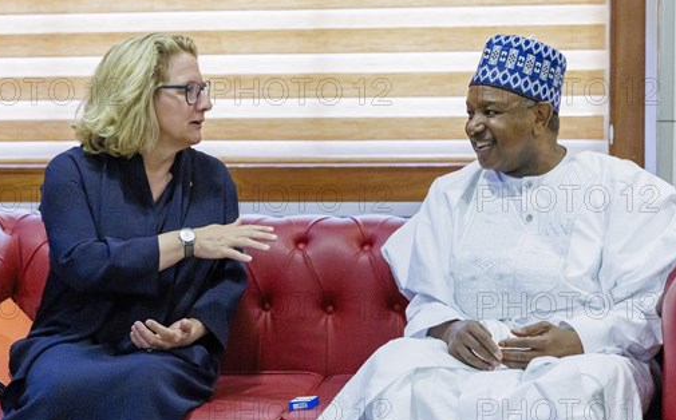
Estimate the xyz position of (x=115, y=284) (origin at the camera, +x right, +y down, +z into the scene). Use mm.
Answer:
(-613, 205, 2906)

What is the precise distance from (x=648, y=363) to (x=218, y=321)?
1.19 m

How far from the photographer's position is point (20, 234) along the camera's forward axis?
353 centimetres

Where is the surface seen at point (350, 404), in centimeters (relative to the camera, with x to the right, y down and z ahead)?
(3, 50, 268)

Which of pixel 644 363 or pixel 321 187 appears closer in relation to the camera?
pixel 644 363

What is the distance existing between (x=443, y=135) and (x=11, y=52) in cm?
162

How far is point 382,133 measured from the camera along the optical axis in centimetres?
377

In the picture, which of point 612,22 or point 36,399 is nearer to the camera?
point 36,399

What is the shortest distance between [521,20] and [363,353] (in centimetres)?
130

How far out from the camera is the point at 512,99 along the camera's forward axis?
9.73 feet

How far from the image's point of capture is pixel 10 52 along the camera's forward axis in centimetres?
390

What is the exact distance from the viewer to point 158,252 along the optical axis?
9.59 ft

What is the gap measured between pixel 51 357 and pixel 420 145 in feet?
5.01

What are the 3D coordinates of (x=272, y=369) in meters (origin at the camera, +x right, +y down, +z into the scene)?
(-0.21, 0.52, 3.42)

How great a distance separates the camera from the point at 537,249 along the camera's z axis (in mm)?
2940

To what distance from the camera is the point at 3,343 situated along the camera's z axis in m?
3.15

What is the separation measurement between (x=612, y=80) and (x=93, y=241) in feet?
6.03

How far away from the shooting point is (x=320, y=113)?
378 centimetres

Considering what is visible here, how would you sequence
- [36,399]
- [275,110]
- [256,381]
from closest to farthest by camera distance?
[36,399]
[256,381]
[275,110]

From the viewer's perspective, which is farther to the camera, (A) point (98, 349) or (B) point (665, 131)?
(B) point (665, 131)

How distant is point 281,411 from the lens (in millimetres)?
2803

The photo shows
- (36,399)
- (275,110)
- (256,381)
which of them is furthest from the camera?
(275,110)

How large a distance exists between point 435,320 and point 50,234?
44.2 inches
